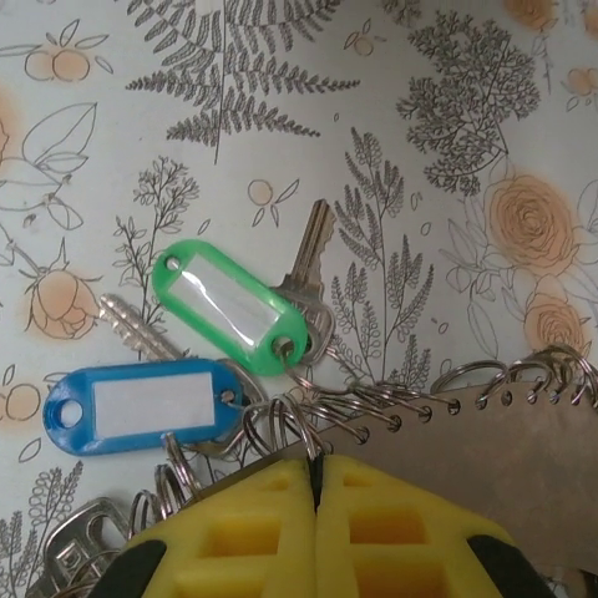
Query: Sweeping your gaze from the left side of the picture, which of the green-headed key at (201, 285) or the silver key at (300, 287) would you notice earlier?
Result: The green-headed key
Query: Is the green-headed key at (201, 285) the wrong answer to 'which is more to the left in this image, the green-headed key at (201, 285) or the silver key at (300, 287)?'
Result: No
